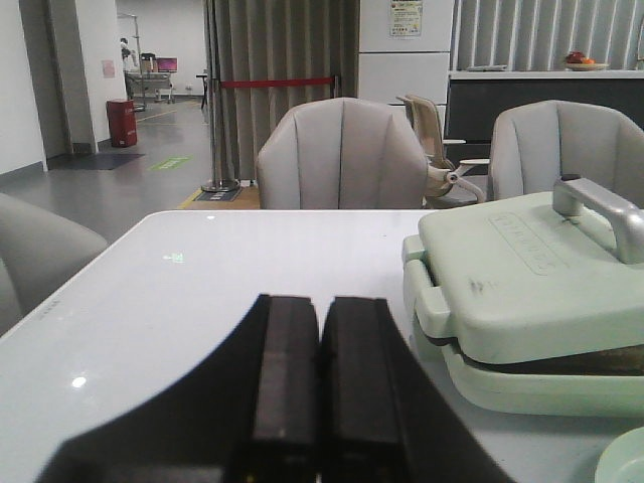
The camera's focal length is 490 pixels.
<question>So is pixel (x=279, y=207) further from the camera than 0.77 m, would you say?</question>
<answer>Yes.</answer>
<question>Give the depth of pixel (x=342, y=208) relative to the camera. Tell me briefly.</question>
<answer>1.52 m or so.</answer>
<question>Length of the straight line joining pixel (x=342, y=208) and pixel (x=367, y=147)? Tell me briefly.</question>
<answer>My estimate is 0.20 m.</answer>
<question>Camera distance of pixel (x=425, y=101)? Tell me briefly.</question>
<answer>2.03 m.</answer>
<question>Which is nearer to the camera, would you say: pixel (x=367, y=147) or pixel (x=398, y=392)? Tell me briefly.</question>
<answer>Pixel (x=398, y=392) is closer to the camera.</answer>
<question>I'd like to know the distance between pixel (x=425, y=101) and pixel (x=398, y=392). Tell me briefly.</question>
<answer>About 2.06 m.</answer>
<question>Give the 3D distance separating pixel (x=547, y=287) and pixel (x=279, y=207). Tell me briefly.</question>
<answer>It comes to 1.12 m.</answer>
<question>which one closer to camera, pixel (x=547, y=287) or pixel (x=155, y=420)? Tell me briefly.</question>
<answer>Pixel (x=155, y=420) is closer to the camera.</answer>
